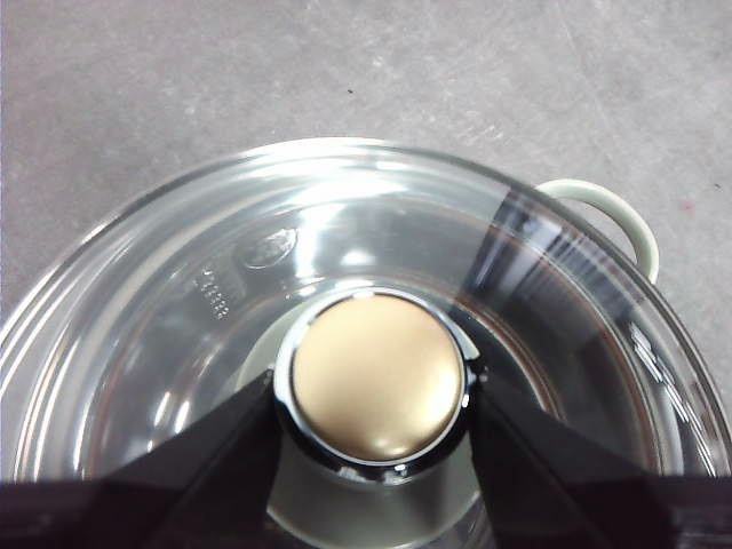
the point at (619,412) distance from the lid at (173,332)	0.159 metres
the point at (400,76) distance from the point at (517,214)	0.286 metres
the point at (507,406) distance from the point at (474,192)	0.102 metres
the point at (295,366) distance from the point at (93,212)	0.322 metres
the lid at (173,332) camera range	0.186 metres
the point at (619,412) distance from viewpoint	0.180 metres
extra depth of the point at (474,192) over the point at (295,366)	0.083 metres
